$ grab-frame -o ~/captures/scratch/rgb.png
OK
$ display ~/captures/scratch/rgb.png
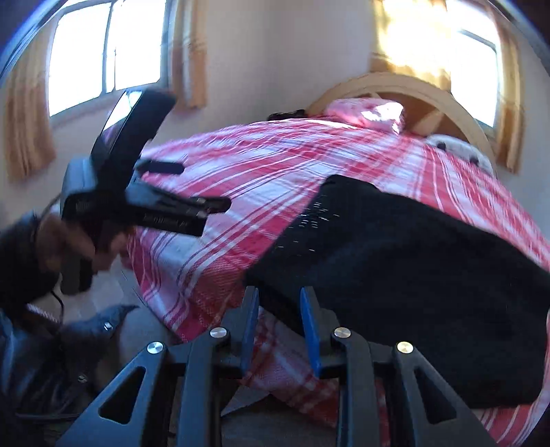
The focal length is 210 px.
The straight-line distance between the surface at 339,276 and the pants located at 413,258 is 0.059 metres.
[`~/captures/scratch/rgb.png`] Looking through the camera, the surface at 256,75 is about 1.664 metres away.
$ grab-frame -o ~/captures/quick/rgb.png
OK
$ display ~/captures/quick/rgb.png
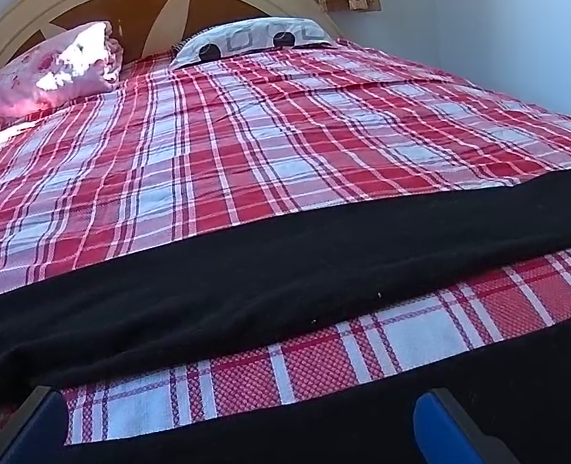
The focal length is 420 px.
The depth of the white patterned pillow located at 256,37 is 1.380 metres.
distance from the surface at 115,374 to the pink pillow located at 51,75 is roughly 1.237 metres
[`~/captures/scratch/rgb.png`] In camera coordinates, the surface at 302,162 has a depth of 0.444 metres.
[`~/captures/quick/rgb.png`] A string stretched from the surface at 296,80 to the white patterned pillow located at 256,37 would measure 0.571 metres.
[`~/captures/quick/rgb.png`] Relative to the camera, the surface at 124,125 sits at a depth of 0.803 metres.
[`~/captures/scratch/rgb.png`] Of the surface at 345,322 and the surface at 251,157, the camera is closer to the surface at 345,322.
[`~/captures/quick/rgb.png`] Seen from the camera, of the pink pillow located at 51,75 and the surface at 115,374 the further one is the pink pillow located at 51,75.
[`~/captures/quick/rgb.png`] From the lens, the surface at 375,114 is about 0.660 metres away.
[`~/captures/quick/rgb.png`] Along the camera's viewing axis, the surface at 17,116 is 1.093 metres out.
